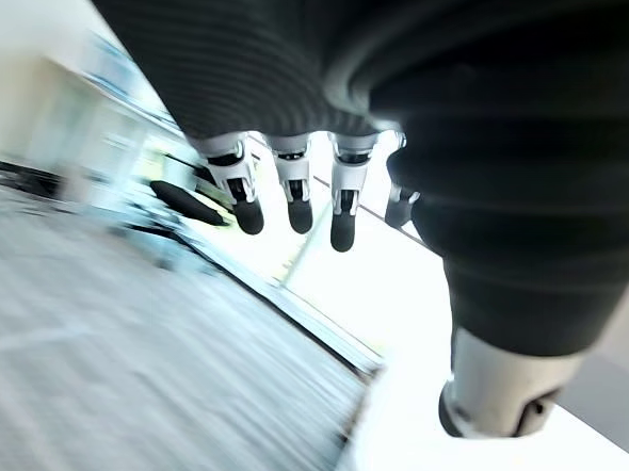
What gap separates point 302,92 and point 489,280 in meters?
0.06

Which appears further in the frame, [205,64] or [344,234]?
[344,234]

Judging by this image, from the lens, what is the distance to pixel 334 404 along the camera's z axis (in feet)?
4.75

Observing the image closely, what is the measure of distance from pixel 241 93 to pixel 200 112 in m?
0.01

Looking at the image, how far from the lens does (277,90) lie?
78 mm

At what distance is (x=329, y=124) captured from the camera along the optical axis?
89 millimetres

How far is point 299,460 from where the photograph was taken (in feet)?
3.41

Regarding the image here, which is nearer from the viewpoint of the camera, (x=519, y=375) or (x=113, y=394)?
(x=519, y=375)

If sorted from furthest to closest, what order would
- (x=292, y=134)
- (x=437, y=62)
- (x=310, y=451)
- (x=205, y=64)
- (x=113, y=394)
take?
(x=310, y=451), (x=113, y=394), (x=292, y=134), (x=205, y=64), (x=437, y=62)

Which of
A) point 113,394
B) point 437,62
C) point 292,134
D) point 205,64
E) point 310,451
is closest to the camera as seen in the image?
point 437,62

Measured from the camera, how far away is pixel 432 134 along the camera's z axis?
0.196 ft

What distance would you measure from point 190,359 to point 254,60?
4.290 ft

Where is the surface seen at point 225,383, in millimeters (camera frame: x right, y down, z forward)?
(-331, 550, 1171)

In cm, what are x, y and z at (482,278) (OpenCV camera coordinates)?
(3.6, 0.9, 6.9)

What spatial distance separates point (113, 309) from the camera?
1.20 metres

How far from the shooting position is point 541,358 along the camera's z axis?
0.07 meters

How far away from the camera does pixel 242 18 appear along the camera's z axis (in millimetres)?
62

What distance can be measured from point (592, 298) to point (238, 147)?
115mm

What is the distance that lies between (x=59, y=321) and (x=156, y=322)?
320 mm

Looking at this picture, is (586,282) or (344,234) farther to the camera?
(344,234)

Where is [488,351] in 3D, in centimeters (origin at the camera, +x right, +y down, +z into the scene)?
(4.5, 3.0, 8.1)

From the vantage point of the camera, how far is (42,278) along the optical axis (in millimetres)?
1156

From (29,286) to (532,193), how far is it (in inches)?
57.46
